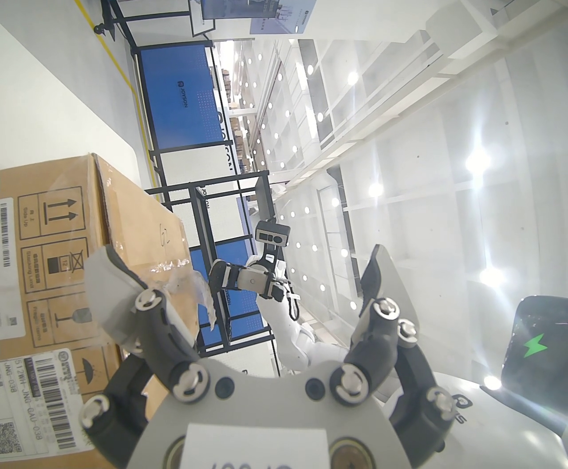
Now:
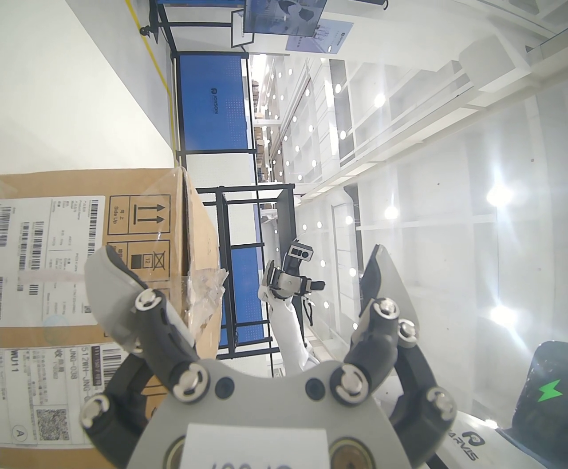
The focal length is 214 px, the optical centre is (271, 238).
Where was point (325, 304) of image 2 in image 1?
[321, 287]
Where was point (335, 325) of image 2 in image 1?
[333, 306]
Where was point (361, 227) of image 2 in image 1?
[348, 208]
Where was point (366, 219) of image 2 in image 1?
[352, 199]
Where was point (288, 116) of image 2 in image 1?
[263, 103]
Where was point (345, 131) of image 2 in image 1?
[322, 113]
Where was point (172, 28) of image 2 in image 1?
[129, 23]
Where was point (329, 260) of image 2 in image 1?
[321, 244]
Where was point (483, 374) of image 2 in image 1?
[479, 335]
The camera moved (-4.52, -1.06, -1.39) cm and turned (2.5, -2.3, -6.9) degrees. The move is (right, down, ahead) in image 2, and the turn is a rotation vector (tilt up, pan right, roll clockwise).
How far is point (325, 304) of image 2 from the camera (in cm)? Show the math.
In image 1: (321, 287)
Lens distortion: small
Corrected for the turn = (321, 287) rotated by (-2.5, 2.3, 6.9) degrees = (324, 304)
Disparity in x = 324 - 325 = -1 px, too small to triangulate
Depth by eye ≈ 606.9 cm
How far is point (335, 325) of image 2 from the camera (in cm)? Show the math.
In image 1: (333, 306)
Lens distortion: small
Corrected for the turn = (333, 306) rotated by (-2.5, 2.3, 6.9) degrees = (334, 325)
Disparity in x = 334 - 335 = -1 px, too small to triangulate
Depth by eye ≈ 580.1 cm
